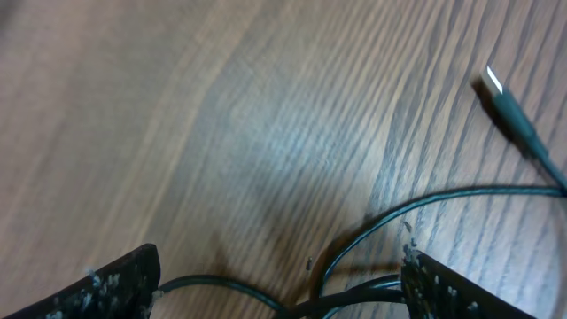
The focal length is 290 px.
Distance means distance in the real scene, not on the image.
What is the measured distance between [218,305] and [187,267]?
0.027m

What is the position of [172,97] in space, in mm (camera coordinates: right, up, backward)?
(-67, 38, -172)

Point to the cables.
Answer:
[443, 195]

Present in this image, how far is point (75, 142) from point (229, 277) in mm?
127

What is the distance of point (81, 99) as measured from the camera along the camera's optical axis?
180mm

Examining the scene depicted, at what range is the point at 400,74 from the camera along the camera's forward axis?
156 millimetres

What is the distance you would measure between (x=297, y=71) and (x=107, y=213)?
0.457ft

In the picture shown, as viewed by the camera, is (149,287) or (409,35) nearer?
(149,287)

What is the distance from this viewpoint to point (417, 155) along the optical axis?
151 mm

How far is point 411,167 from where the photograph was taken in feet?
0.493

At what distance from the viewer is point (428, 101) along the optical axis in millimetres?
153

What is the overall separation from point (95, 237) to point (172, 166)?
0.063 meters

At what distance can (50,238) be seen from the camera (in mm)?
173

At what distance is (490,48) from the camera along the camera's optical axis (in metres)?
0.152

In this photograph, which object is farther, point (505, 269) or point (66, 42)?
point (66, 42)

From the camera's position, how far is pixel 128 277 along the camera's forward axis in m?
0.077

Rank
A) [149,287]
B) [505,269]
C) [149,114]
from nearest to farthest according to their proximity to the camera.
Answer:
[149,287] < [505,269] < [149,114]

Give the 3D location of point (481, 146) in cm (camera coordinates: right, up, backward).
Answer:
(10.1, 0.7, -14.7)
